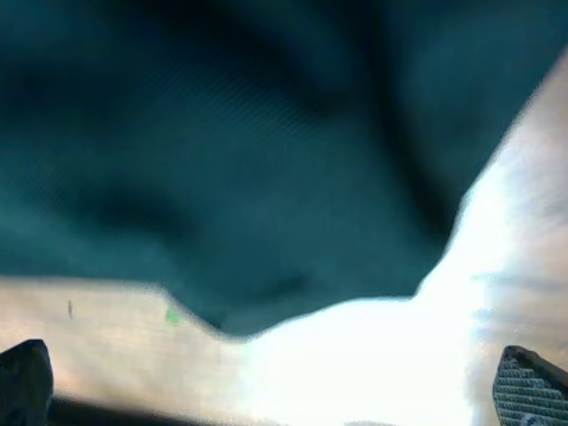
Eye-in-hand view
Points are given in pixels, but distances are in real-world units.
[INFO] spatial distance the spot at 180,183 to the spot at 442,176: 0.083 metres.
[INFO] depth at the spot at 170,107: 0.134 metres.
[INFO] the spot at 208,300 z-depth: 0.184 metres.
